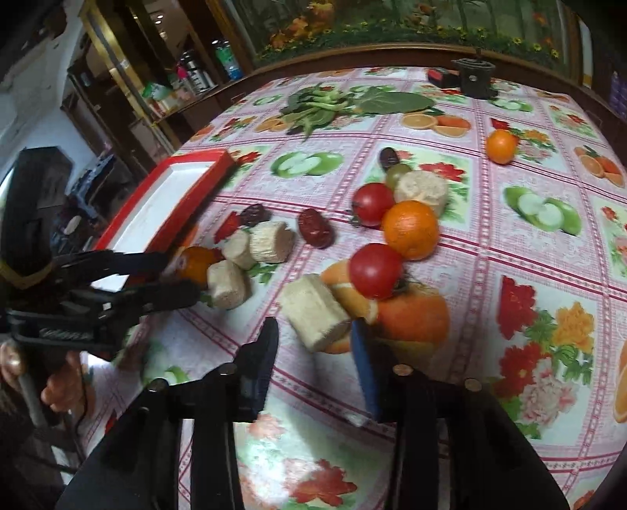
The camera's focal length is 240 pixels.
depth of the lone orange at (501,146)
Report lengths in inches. 5.8 inches
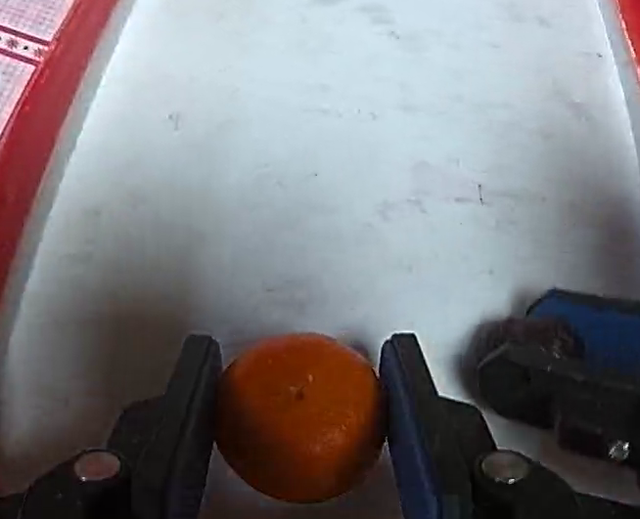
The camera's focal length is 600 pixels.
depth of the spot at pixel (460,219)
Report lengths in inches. 6.7 inches
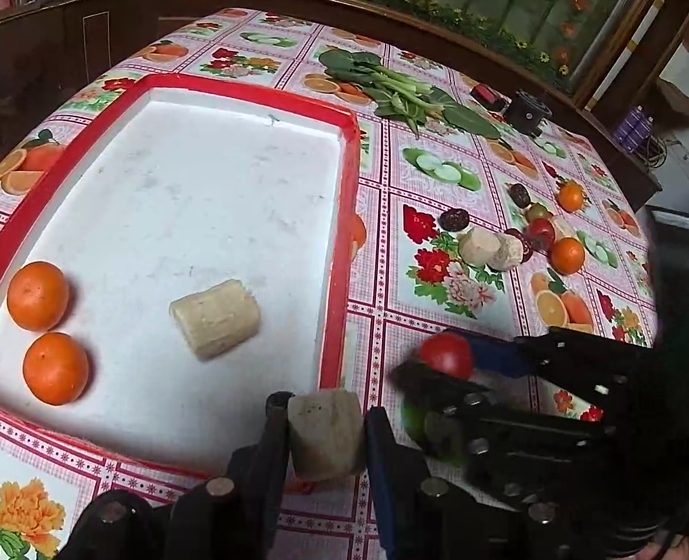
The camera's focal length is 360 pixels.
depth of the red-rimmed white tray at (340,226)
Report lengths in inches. 8.6 inches
